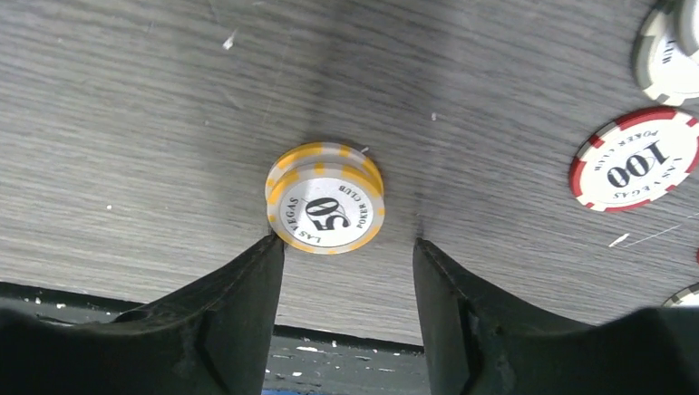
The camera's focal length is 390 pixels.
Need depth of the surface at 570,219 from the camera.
0.146 m
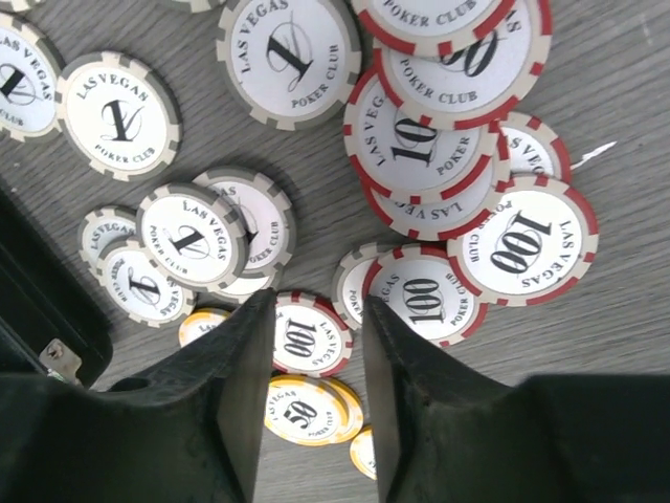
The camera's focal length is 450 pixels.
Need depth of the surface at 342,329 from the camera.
0.165 m
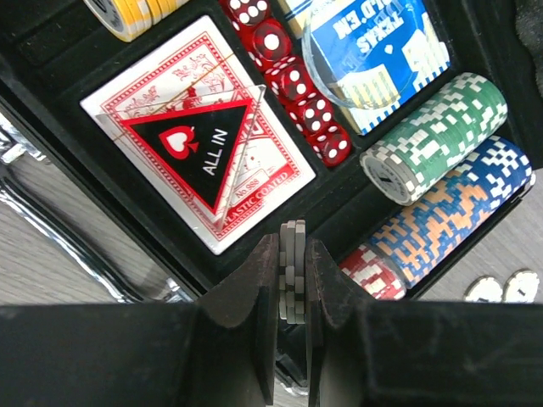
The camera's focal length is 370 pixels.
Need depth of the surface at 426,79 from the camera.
0.193 m
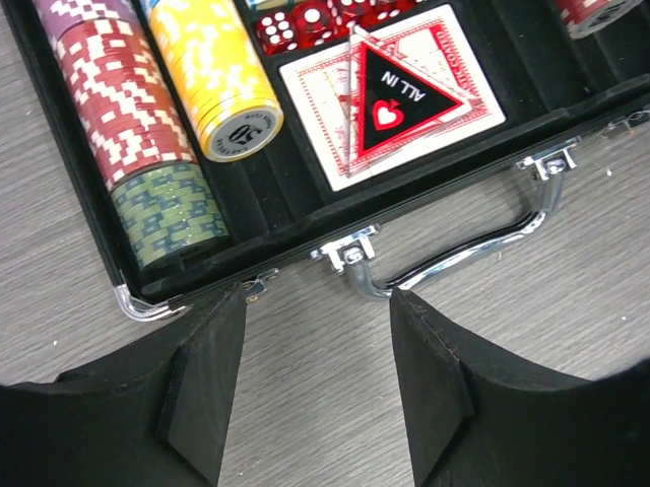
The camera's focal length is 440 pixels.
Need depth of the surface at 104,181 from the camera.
0.184 m
